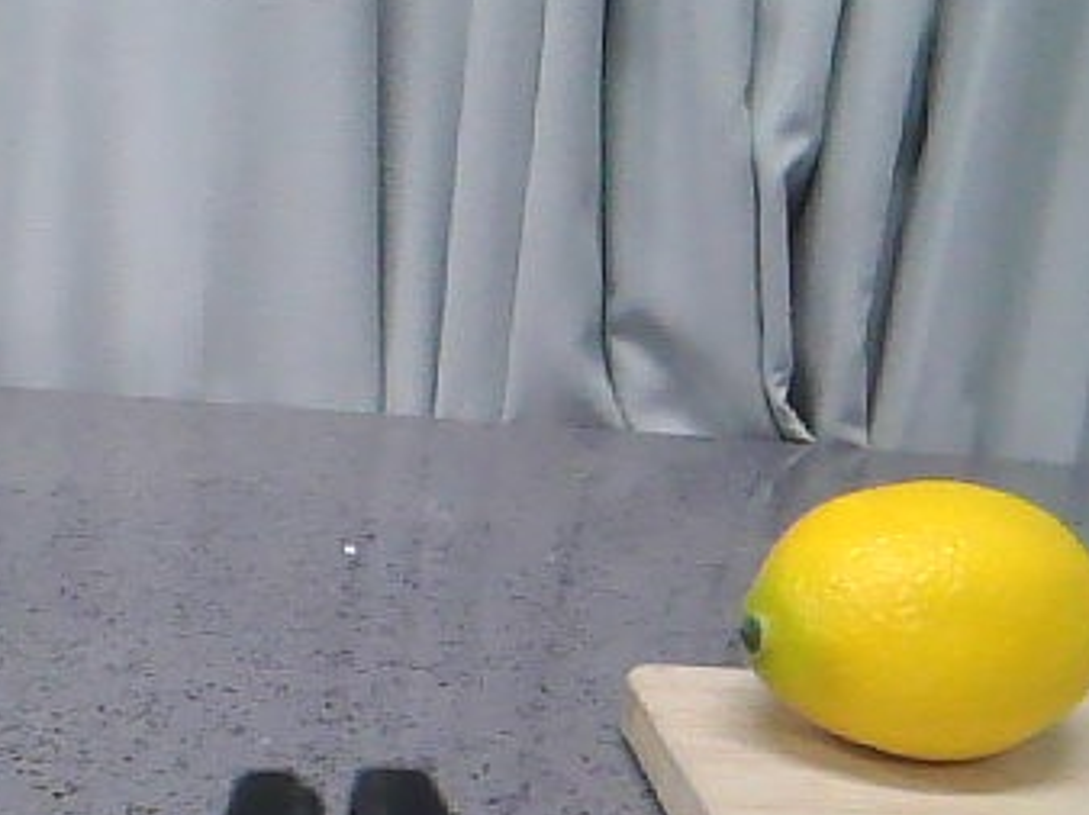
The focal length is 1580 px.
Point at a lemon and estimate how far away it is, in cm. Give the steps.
Position in the image: (926, 616)
Edge pixels: (886, 748), (973, 485)
Span in the image = √((973 - 886)² + (748 - 485)²) = 277 px
Physical span ≈ 6.6 cm
Distance = focal length × physical span / span in the image = 1580 × 6.6 / 277 = 37.6 cm
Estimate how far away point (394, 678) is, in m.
0.456
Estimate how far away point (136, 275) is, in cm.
74.7
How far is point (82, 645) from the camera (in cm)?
46.2
